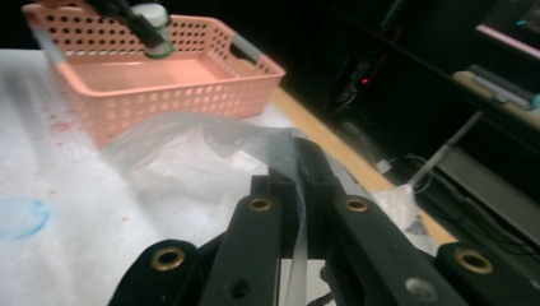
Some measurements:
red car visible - no
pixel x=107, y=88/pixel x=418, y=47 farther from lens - pixel x=418, y=47
